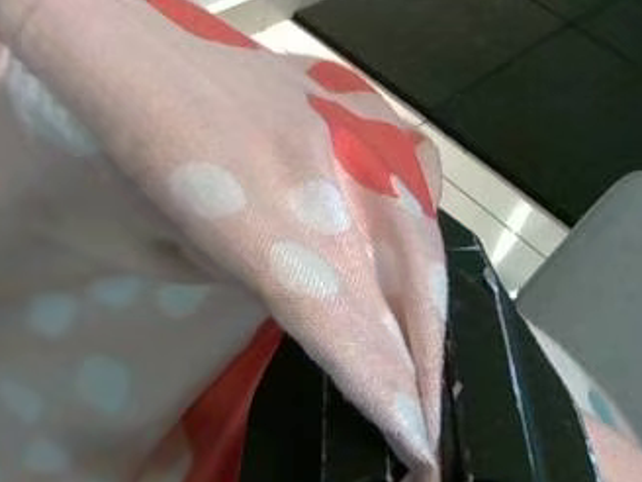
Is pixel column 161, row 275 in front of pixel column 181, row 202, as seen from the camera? no
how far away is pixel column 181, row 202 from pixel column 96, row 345 5.9 cm
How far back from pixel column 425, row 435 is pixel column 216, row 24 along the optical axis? 3.9 cm
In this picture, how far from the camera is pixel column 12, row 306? 12.4 cm
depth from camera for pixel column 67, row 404 13.7 cm
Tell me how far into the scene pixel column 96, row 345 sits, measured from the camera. 12.2 cm
